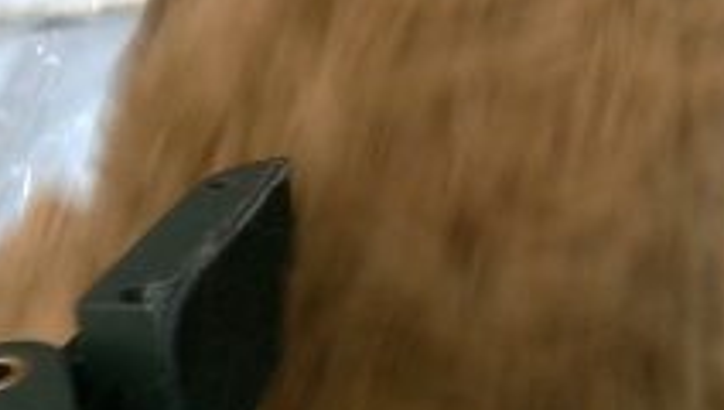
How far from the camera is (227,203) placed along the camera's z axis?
0.087 meters

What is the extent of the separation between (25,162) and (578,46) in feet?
0.863

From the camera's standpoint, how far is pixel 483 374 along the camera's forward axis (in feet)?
0.341

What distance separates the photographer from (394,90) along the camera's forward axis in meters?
0.119

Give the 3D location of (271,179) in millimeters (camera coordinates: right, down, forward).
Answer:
(-11, -3, 93)

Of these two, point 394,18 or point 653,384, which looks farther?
point 394,18

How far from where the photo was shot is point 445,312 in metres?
0.112

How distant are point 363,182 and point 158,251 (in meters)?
0.034

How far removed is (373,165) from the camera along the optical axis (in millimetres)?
105

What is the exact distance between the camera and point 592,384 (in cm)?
9.0

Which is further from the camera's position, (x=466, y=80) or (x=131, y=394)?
(x=466, y=80)

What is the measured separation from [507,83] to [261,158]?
0.133 feet

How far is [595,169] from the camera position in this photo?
0.365ft

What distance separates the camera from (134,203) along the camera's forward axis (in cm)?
11.9

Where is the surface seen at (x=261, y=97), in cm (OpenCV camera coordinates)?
(-1.4, -1.6, 11.0)

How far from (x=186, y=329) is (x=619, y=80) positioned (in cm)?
7.8

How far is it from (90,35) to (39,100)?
0.112 feet

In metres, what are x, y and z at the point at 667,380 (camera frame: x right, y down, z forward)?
(0.039, 0.023, 0.091)

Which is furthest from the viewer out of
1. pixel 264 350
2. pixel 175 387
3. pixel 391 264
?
pixel 391 264

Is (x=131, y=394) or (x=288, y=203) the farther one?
(x=288, y=203)

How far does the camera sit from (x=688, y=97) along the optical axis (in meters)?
0.113

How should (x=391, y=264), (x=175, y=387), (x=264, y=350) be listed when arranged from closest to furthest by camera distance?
(x=175, y=387) → (x=264, y=350) → (x=391, y=264)

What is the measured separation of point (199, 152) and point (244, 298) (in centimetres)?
3.6
